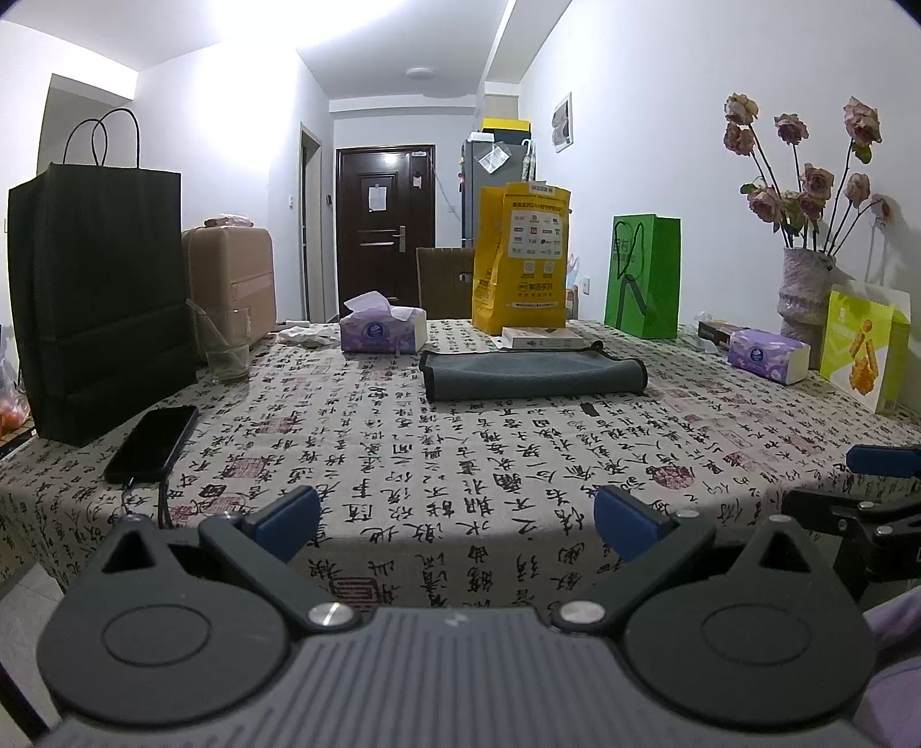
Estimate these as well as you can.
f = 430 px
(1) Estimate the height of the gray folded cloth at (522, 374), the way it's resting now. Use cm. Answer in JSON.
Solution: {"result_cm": 3.3}
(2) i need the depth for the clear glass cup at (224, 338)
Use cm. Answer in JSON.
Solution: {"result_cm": 57.5}
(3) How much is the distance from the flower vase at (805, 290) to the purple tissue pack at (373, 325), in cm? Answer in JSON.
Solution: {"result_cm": 81.8}
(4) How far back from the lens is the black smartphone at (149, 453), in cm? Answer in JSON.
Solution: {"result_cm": 33.2}
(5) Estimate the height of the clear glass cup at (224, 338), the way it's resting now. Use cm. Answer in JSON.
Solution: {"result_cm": 9.3}
